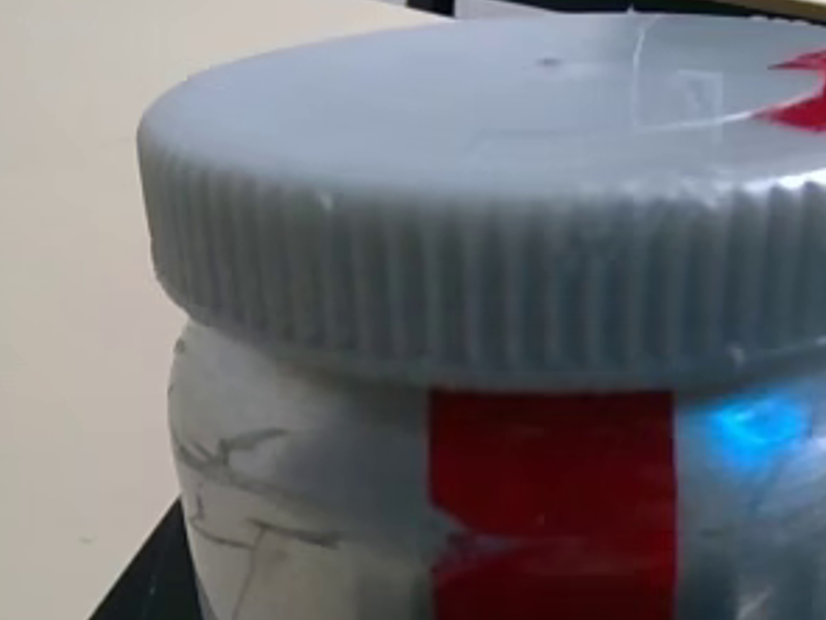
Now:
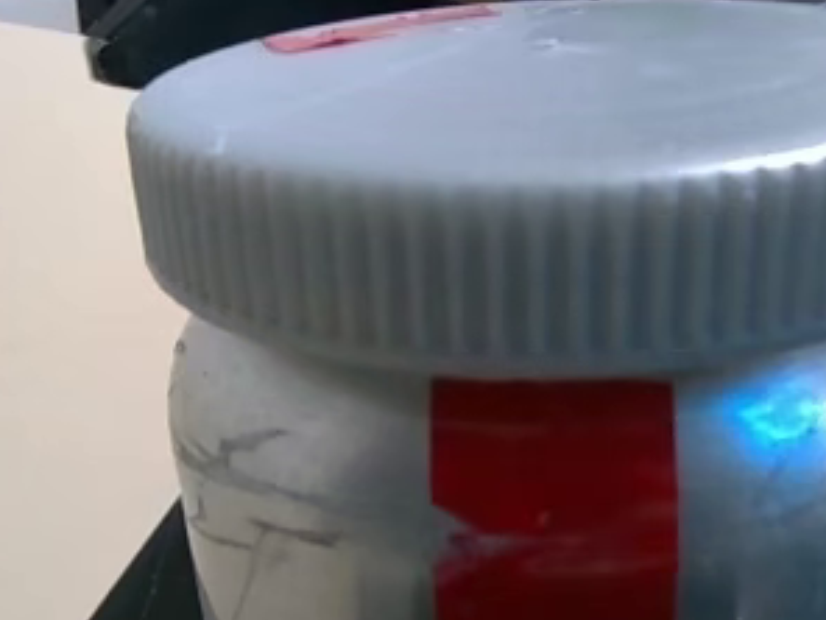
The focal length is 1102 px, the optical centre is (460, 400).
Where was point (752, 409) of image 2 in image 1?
moved
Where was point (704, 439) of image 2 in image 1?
moved
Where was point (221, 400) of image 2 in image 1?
on the gripper
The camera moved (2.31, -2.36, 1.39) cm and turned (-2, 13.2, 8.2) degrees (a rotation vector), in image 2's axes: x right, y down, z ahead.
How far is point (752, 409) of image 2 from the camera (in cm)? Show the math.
Match in image 1: it moved, so can't triangulate
Depth by eye ≈ 6.3 cm
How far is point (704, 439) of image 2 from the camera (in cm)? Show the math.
Match in image 1: it moved, so can't triangulate
Depth by eye ≈ 6.2 cm
